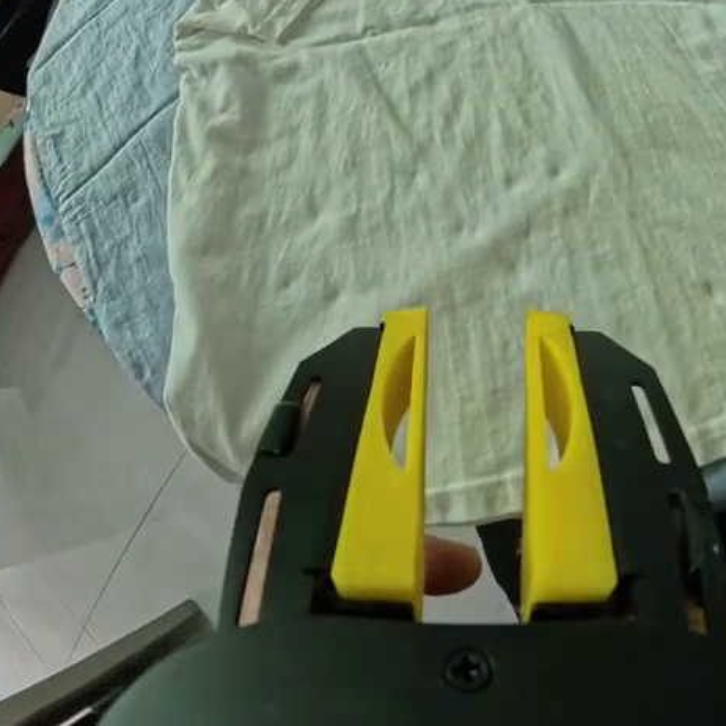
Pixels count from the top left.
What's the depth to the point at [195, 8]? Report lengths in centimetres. 42.8 cm
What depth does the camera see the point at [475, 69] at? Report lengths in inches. 13.5 in
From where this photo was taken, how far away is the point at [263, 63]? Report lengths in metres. 0.399 m
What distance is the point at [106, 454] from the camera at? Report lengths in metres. 1.708 m
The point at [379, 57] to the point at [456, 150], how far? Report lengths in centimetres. 13.9 cm
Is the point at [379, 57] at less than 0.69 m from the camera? yes
